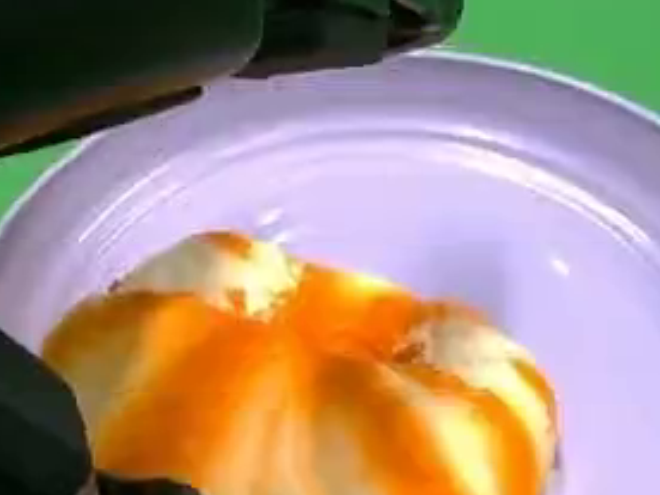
the point at (565, 82) depth from viewpoint:
28.2 cm.
the point at (355, 321) z distance from camera:
20.6 cm.
camera range to the point at (235, 474):
16.3 cm.
depth to the point at (591, 5):
37.4 cm.
the point at (591, 5) / the point at (261, 118) distance:
15.5 cm.
distance camera to the point at (551, 347):
23.7 cm.
the point at (261, 118) distance to camera:
29.2 cm.
lens-to-point at (269, 230) distance:
27.1 cm.
